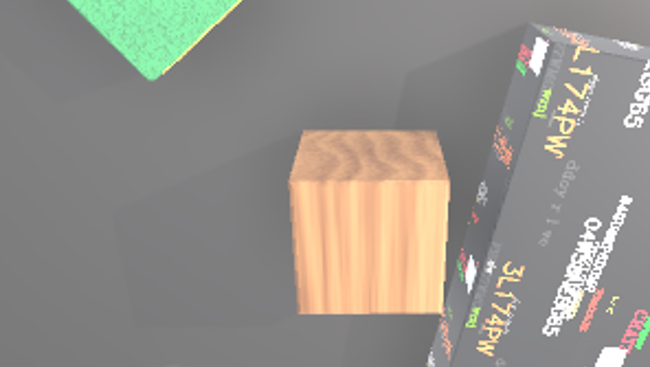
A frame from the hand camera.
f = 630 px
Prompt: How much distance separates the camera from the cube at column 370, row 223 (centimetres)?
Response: ~24 cm

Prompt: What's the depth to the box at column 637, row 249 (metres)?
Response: ~0.26 m

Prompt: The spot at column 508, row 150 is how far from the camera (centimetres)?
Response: ~26 cm

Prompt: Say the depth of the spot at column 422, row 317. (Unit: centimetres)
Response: ~33 cm

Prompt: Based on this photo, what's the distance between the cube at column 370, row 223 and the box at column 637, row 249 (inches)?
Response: ~5 in

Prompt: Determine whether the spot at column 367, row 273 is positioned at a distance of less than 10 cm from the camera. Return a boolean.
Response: False

